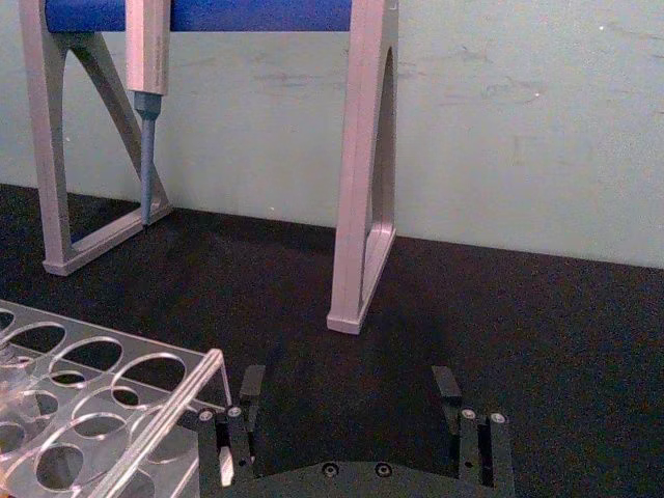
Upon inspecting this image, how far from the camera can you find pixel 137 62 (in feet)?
0.907

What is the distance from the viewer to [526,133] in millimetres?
372

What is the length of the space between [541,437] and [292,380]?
5.98 inches

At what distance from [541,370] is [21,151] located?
0.677 meters

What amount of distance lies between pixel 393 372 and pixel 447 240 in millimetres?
206

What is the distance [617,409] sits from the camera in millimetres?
247

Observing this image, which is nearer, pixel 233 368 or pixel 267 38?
pixel 233 368

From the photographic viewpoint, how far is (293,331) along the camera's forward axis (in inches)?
12.22

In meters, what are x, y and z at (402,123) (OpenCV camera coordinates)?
(0.071, -0.123, 0.399)

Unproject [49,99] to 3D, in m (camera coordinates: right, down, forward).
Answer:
(-0.232, -0.125, 0.335)

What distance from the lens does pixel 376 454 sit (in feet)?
0.737

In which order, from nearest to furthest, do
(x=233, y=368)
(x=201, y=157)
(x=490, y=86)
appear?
(x=233, y=368) < (x=490, y=86) < (x=201, y=157)

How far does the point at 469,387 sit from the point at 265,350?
0.141m

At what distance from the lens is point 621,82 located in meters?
0.336

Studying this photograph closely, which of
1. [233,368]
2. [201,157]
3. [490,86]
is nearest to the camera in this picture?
[233,368]

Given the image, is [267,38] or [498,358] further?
[267,38]

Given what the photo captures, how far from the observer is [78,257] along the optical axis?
385 millimetres

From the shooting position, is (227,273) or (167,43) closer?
(167,43)

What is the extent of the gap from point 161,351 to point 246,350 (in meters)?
0.108

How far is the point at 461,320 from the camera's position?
0.323 meters

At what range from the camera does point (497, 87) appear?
0.362 meters

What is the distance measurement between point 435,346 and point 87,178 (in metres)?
0.503

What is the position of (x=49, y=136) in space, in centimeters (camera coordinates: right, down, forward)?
(-23.6, -9.5, 34.1)
